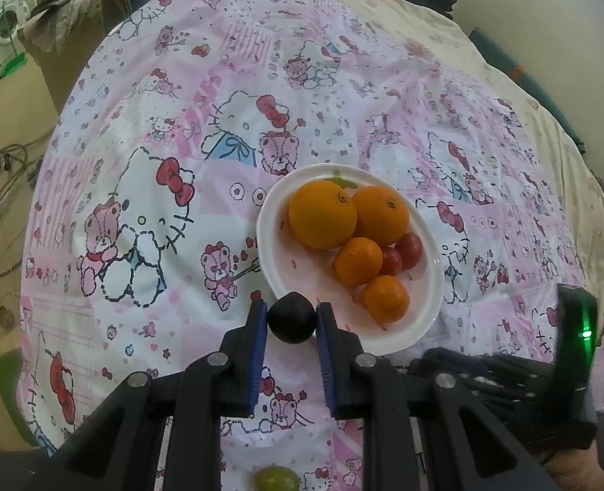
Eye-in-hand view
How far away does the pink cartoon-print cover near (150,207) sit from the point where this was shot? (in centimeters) Roughly 19.3 centimeters.
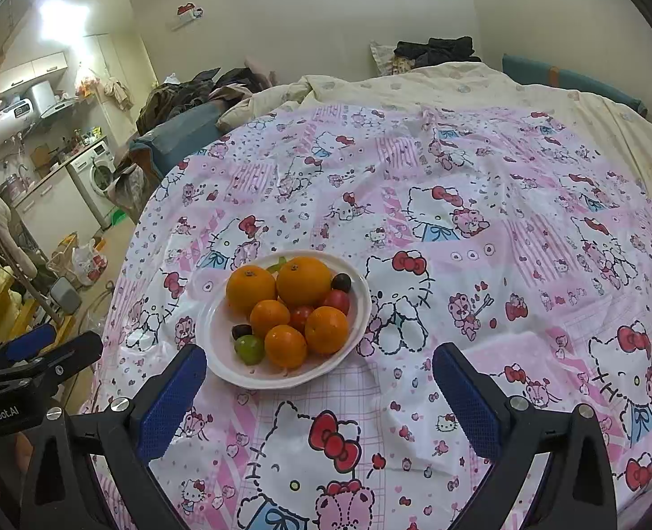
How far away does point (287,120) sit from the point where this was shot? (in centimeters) Roughly 73.2 centimeters.
